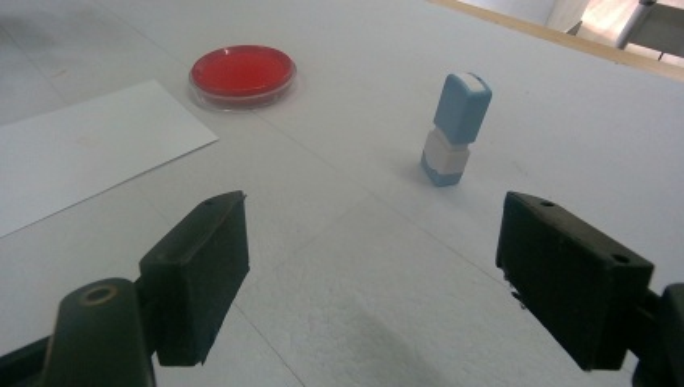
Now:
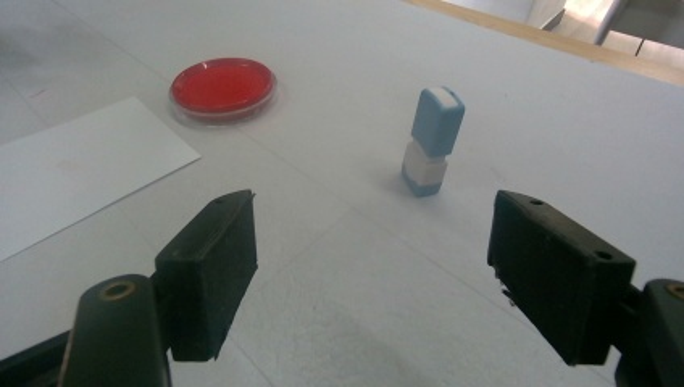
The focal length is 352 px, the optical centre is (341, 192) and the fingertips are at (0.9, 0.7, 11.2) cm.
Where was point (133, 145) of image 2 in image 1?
[150, 125]
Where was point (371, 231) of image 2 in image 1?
[390, 217]
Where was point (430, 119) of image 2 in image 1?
[455, 104]
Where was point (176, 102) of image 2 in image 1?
[196, 85]
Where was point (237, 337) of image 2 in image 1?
[251, 315]
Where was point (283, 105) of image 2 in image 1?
[302, 92]
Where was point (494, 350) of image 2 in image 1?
[516, 341]
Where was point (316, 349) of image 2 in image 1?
[332, 330]
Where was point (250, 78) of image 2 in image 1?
[270, 65]
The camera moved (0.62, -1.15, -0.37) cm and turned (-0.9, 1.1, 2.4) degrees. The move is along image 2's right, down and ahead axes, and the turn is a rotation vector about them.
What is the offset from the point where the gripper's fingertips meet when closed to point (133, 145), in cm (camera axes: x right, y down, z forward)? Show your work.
Same point in image 1: (150, 125)
Lens distortion: small
Corrected for the turn = (150, 125) rotated by (0.9, -1.1, -2.4) degrees = (138, 127)
Shift in y = 127 - 145 = -18 px
Pixels from centre = 127 - 192 = -65 px
Depth = (focal length × move down - pixels from centre × move ahead) / shift = (352 × (-1.15) - (-65) × (-0.37)) / (-18) = (-404.8 - 24.05) / (-18) = -428.85 / (-18) = 23.8 cm
Right of the camera = (x - centre x) × depth / focal length = (133 - 341) × 23.8 / 352 = -14.1 cm
Down from the camera = (y - centre y) × depth / focal length = (145 - 192) × 23.8 / 352 = -3.2 cm
From the fingertips = (right, down, depth) - fingertips = (-14.1, -3.2, 23.8) - (0.9, 0.7, 11.2) = (-15.0, -3.9, 12.6) cm
Is that point where the fingertips would close? no
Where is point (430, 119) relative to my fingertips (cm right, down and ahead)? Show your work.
Same point in image 1: (455, 104)
Lens distortion: small
Corrected for the turn = (455, 104) rotated by (0.9, -1.1, -2.4) degrees = (444, 94)
Shift in y = 94 - 119 = -25 px
Pixels from centre = 94 - 192 = -98 px
Depth = (focal length × move down - pixels from centre × move ahead) / shift = (352 × (-1.15) - (-98) × (-0.37)) / (-25) = (-404.8 - 36.26) / (-25) = -441.06 / (-25) = 17.6 cm
Right of the camera = (x - centre x) × depth / focal length = (430 - 341) × 17.6 / 352 = 4.5 cm
Down from the camera = (y - centre y) × depth / focal length = (119 - 192) × 17.6 / 352 = -3.7 cm
From the fingertips = (right, down, depth) - fingertips = (4.5, -3.7, 17.6) - (0.9, 0.7, 11.2) = (3.6, -4.4, 6.4) cm
Is that point where the fingertips would close? no
